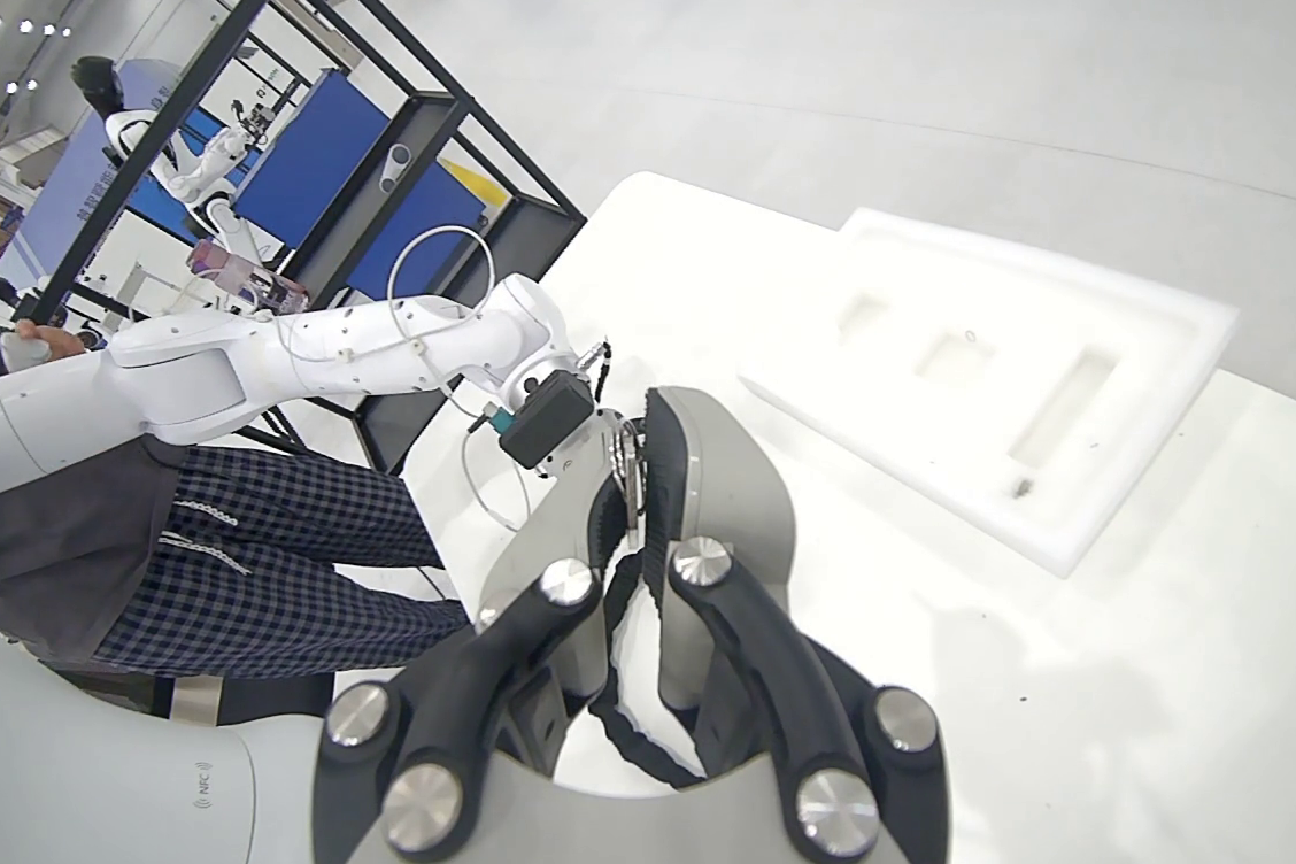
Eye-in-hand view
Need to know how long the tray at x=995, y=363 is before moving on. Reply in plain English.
Around 297 mm long.
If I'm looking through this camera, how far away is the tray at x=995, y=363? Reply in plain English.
It's about 403 mm away.
